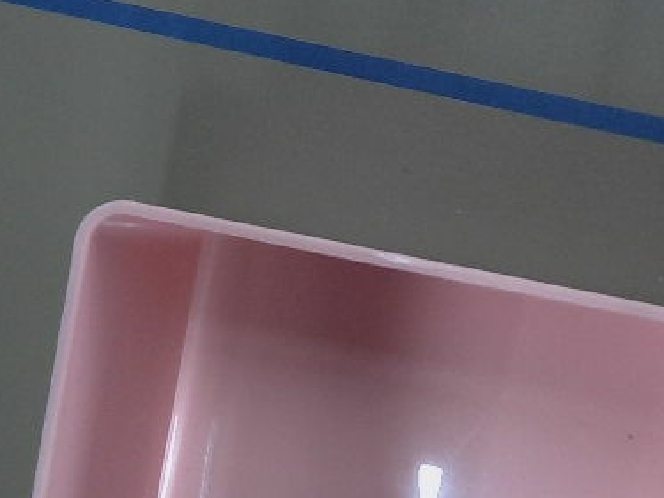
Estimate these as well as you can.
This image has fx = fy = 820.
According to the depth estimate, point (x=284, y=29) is 0.34 m from the camera.
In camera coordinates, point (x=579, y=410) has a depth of 0.33 m.
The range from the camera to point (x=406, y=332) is 0.34 m.
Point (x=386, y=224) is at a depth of 0.34 m.
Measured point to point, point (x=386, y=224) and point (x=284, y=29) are 0.09 m apart.
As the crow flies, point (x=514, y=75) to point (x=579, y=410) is 0.14 m.
